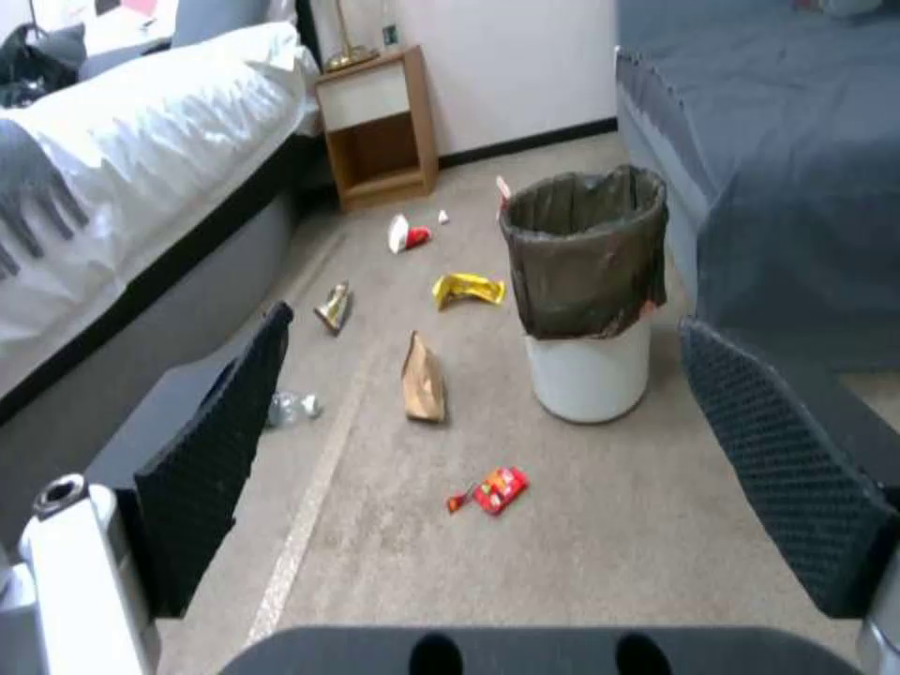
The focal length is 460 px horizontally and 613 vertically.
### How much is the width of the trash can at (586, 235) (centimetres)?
21.2 centimetres

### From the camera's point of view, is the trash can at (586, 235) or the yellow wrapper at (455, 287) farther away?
The yellow wrapper

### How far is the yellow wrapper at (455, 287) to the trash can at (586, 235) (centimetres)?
55.9 centimetres

